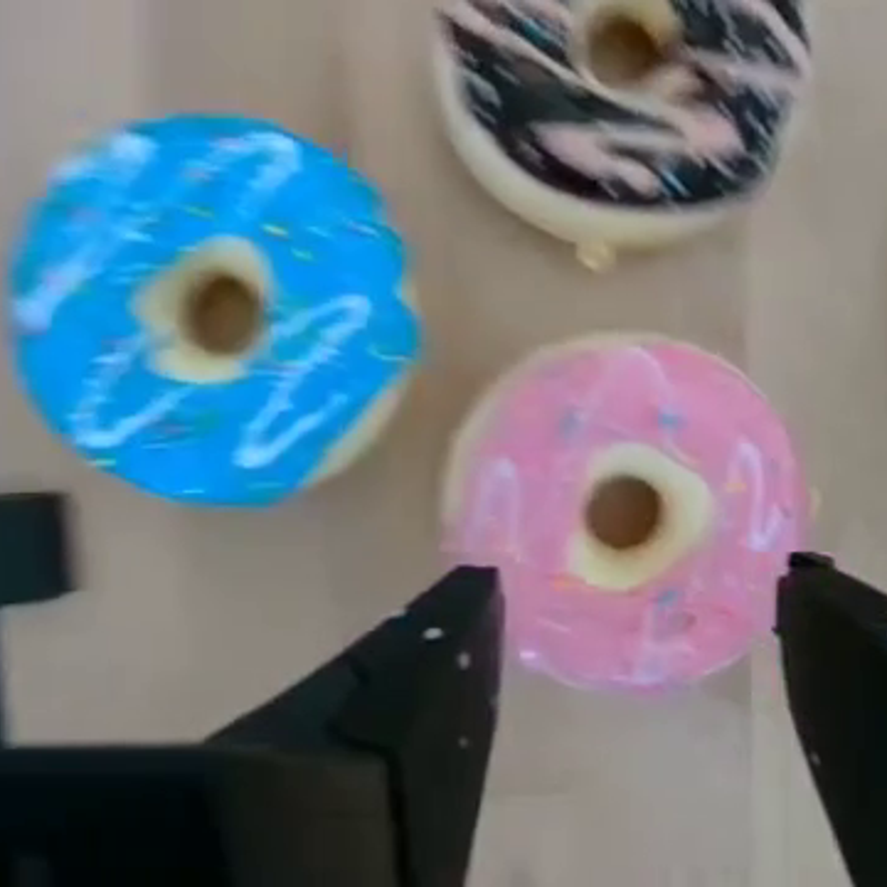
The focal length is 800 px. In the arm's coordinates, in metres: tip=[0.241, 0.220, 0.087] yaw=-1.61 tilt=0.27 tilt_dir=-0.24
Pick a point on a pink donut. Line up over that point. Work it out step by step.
Pink donut: pixel (627, 420)
Going straight down, the gripper lands at: (590, 499)
Offset right in the picture: about 0.007 m
Offset up in the picture: about 0.017 m
Picture right, in the arm's axes = (cos(yaw), sin(yaw)) = (cos(-1.61), sin(-1.61)) = (-0.039, -0.999)
Picture up, in the arm's axes = (-sin(yaw), cos(yaw)) = (0.999, -0.039)
Move = offset right * picture right + offset up * picture up = 0.007 * (-0.039, -0.999) + 0.017 * (0.999, -0.039) = (0.017, -0.008) m
Target = tip + move = (0.241, 0.220) + (0.017, -0.008) = (0.258, 0.212) m
Length of the move = sqrt(0.017^2 + (-0.008)^2) = 0.019 m
Lined up before the move (within 0.02 m)? 0.019 < 0.02, so yes
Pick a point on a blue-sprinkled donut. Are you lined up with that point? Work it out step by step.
Blue-sprinkled donut: pixel (200, 198)
Going straight down, the gripper lands at: (590, 499)
Offset right in the picture: about -0.081 m
Offset up in the picture: about 0.063 m
Picture right, in the arm's axes = (cos(yaw), sin(yaw)) = (cos(-1.61), sin(-1.61)) = (-0.039, -0.999)
Picture up, in the arm's axes = (-sin(yaw), cos(yaw)) = (0.999, -0.039)
Move = offset right * picture right + offset up * picture up = -0.081 * (-0.039, -0.999) + 0.063 * (0.999, -0.039) = (0.066, 0.078) m
Target = tip + move = (0.241, 0.220) + (0.066, 0.078) = (0.307, 0.298) m
Length of the move = sqrt(0.066^2 + 0.078^2) = 0.102 m
Lined up (within 0.02 m)? 0.102 >= 0.02, so no
